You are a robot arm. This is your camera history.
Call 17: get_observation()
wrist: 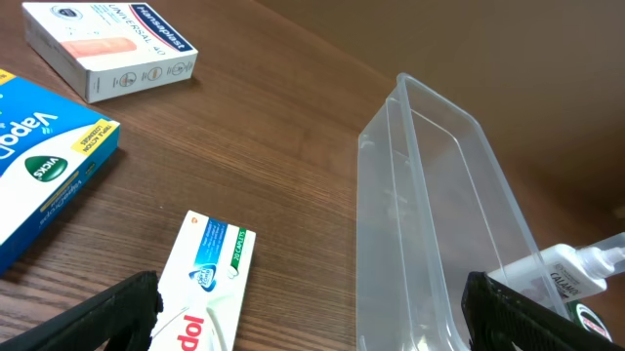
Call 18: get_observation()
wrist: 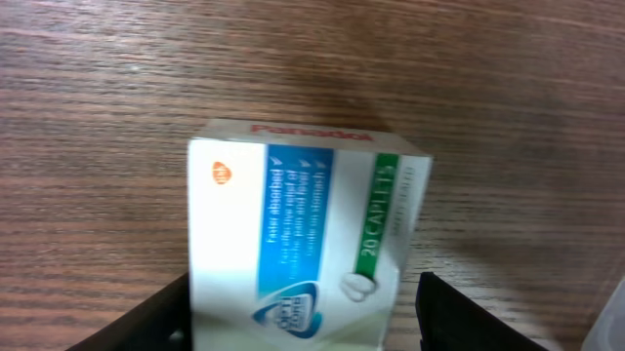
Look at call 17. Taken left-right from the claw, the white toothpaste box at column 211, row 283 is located 62 millimetres left.
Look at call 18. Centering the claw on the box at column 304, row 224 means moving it 1 millimetre left and 32 millimetres up.
